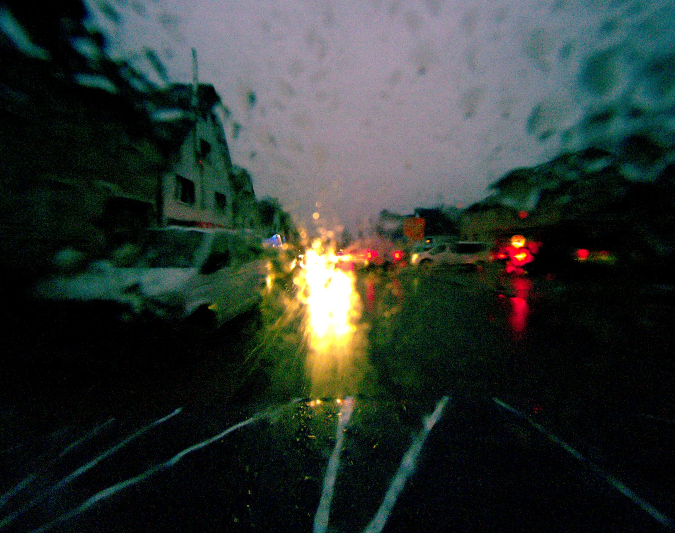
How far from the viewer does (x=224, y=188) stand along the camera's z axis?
19368 millimetres

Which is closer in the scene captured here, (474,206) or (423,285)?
(423,285)

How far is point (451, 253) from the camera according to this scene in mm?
19220

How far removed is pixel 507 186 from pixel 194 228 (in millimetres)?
34778

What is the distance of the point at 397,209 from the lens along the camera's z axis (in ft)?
75.6

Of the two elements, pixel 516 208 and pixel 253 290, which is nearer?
pixel 253 290

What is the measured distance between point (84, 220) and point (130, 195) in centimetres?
230

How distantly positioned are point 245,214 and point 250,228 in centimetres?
233

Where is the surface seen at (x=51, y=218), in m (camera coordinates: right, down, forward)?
(-7.94, -1.36, 8.29)

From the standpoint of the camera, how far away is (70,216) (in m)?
8.85

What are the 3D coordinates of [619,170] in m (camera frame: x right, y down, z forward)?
(7.00, -2.35, 6.62)

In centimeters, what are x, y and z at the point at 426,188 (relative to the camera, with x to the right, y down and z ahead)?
(727, -632, 2247)

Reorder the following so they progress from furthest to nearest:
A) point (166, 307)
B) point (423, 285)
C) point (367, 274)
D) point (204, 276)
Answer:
point (423, 285) → point (367, 274) → point (204, 276) → point (166, 307)

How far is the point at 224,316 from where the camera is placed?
4.93m

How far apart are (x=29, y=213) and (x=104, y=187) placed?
2489 millimetres

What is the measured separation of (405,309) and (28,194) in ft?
33.8

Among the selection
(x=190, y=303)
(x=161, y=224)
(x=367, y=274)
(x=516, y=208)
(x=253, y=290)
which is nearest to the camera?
(x=190, y=303)

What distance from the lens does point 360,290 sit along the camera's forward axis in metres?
11.6

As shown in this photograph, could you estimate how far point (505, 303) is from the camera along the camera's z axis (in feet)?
29.8

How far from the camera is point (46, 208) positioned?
8.17 m

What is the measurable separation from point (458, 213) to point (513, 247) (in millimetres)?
23112

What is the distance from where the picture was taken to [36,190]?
25.3 ft

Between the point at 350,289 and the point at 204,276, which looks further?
the point at 350,289
